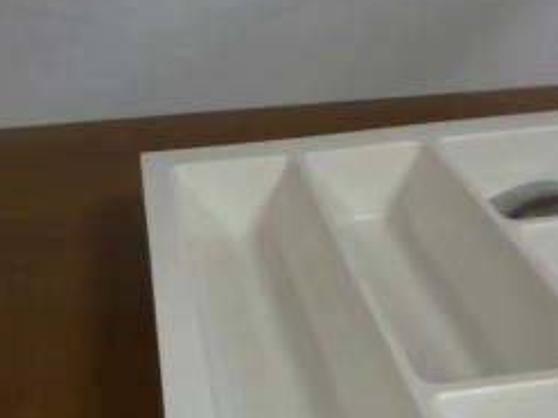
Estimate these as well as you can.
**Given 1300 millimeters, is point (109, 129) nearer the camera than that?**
yes

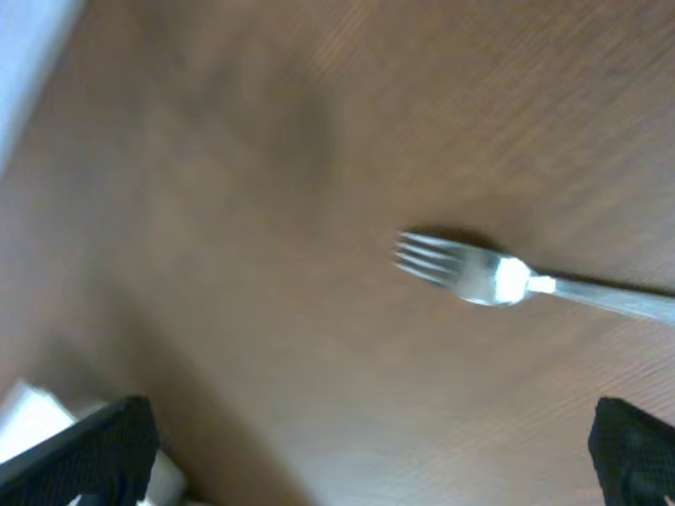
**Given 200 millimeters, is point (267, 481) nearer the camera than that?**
no

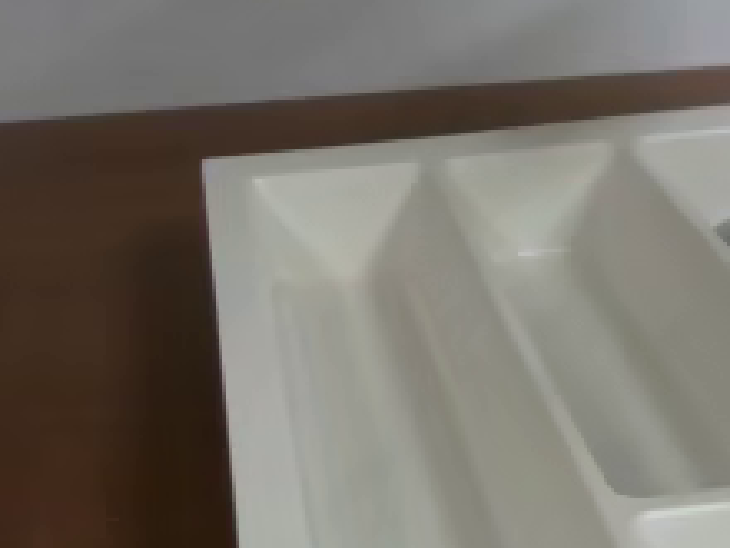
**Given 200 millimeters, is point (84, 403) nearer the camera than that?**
no

